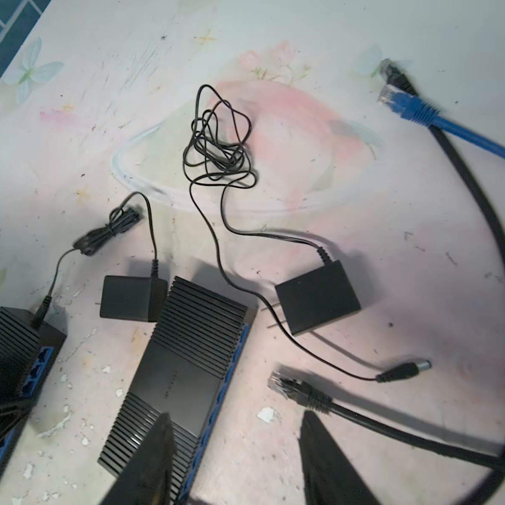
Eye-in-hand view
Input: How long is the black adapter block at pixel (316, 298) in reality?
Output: That's around 4.8 centimeters.
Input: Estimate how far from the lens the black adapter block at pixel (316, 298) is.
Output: Looks like 19.5 centimeters.
